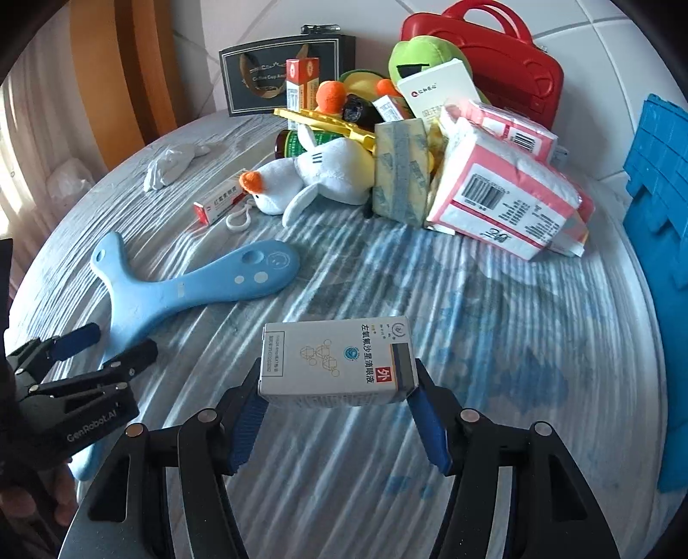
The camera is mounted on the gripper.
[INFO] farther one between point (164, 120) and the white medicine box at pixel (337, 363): Point (164, 120)
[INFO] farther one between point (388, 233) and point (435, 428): Point (388, 233)
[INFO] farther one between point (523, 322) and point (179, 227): Point (179, 227)
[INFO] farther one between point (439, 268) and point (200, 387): Point (439, 268)
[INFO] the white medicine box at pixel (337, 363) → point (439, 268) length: 14 cm
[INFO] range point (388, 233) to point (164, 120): 73 cm
